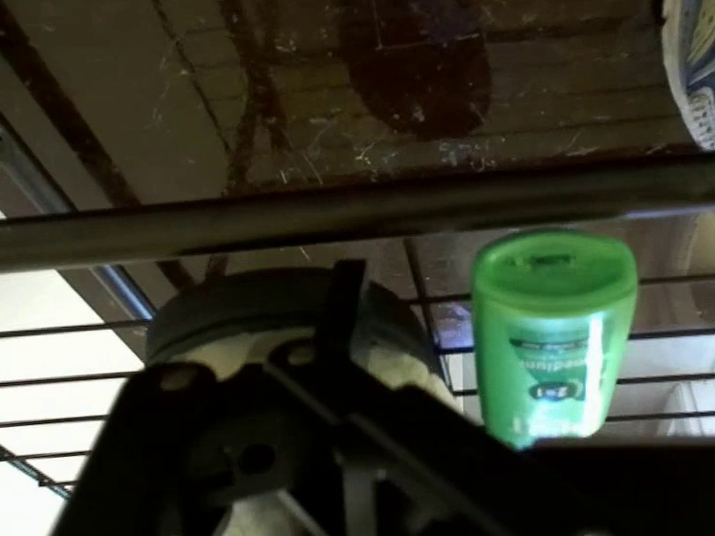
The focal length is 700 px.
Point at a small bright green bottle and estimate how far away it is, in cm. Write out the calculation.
Location: (553, 344)
Opposite edges: (474, 339), (627, 339)
Size in the image = 627 − 474 = 153 px
True size ≈ 4.2 cm
Distance from the camera = focal length × true size ÷ size in the image = 700 × 4.2 ÷ 153 = 19.2 cm
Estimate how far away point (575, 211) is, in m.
0.169
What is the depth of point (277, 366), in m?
0.111
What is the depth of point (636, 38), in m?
0.311
